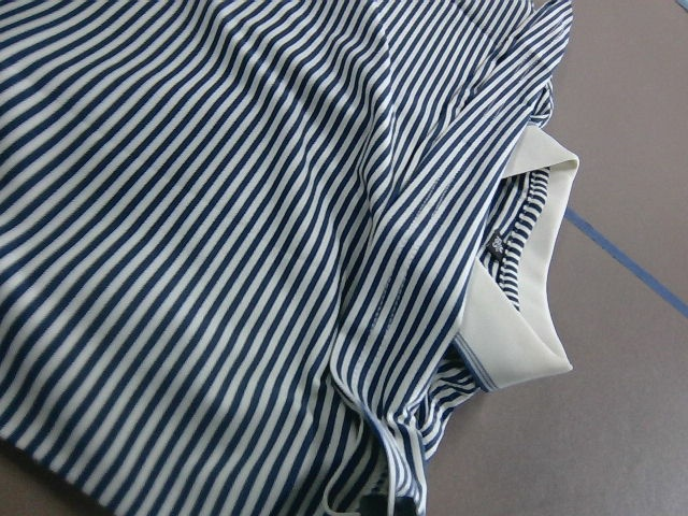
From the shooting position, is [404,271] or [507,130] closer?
[404,271]

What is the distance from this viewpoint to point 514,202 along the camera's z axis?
0.299 metres

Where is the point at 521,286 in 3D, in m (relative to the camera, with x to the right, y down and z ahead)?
(0.098, 0.017, 0.276)

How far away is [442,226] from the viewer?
0.242 meters

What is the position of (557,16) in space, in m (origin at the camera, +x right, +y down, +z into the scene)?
(0.169, -0.191, 0.395)

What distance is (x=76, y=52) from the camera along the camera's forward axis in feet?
0.709

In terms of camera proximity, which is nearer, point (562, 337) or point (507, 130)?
point (562, 337)

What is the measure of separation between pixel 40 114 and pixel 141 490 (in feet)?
0.488

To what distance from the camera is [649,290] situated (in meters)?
0.340

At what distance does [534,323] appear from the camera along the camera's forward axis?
0.254 metres

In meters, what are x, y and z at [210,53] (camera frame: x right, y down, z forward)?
(-0.067, -0.100, 0.246)

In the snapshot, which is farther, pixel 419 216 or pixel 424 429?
pixel 419 216

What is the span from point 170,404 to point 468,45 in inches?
11.82

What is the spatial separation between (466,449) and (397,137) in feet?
0.535

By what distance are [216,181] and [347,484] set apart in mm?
137

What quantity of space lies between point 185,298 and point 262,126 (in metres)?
0.096

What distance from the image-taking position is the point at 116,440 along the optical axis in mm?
168

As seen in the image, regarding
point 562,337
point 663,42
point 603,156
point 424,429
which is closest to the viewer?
point 424,429

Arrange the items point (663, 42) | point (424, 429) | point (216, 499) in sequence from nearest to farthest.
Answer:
point (216, 499) → point (424, 429) → point (663, 42)

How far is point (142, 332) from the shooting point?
0.181 meters

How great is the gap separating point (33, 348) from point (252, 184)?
0.109m

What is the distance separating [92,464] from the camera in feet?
0.539

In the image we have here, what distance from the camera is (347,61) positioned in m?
0.276
